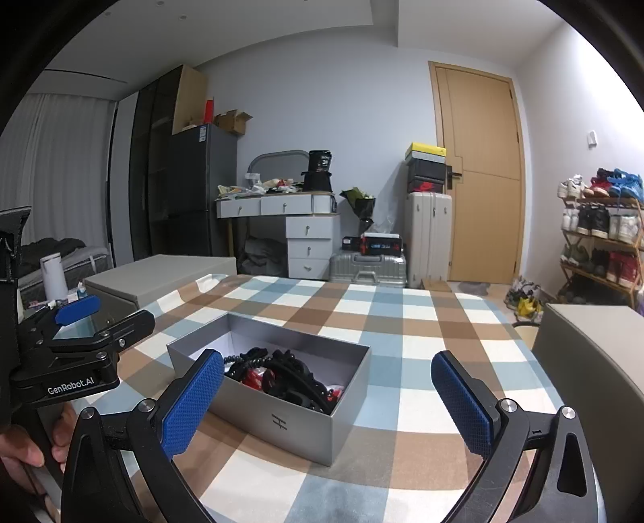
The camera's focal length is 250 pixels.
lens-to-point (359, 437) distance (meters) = 0.18
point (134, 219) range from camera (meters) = 2.06
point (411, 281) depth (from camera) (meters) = 1.61
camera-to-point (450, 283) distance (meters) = 1.98
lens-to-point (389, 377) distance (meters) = 0.26
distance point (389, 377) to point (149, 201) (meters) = 2.72
